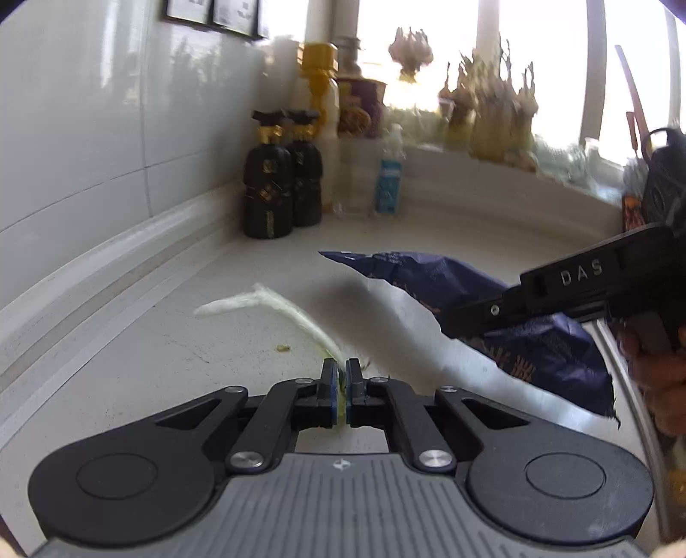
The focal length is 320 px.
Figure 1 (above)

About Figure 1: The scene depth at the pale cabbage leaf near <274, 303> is 25.7 cm.
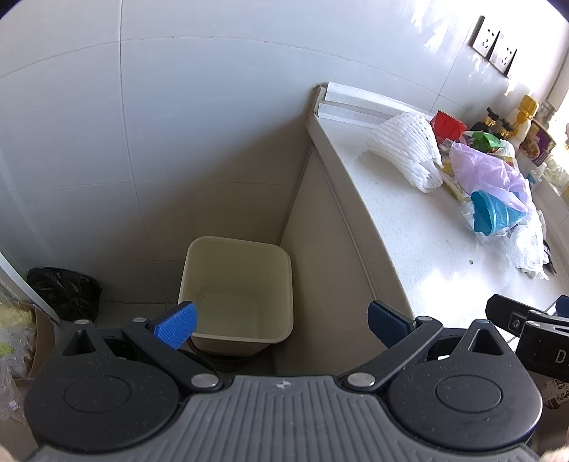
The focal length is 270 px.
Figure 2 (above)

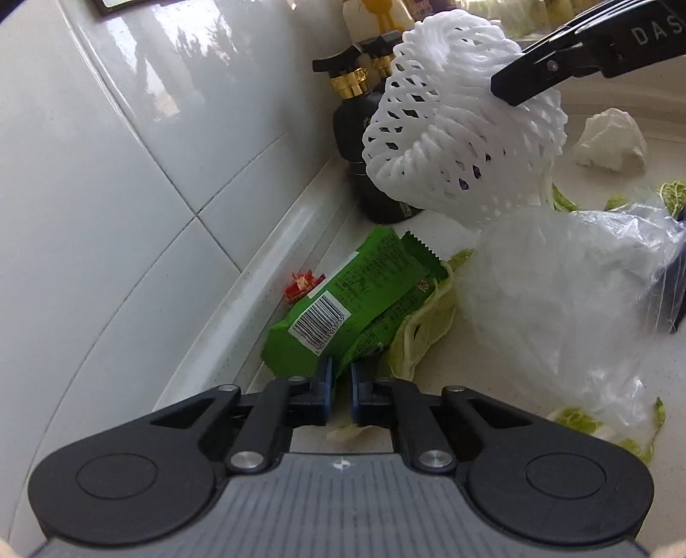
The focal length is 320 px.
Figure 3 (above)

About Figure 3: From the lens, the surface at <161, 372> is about 16.5 cm away.
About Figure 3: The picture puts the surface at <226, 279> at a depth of 20.6 cm.
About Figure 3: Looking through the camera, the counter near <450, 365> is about 16.2 cm away.
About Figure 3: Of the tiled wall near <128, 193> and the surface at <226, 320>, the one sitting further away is the surface at <226, 320>.
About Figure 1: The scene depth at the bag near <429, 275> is 21.3 cm.
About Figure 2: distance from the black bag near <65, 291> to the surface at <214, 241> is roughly 58.9 cm
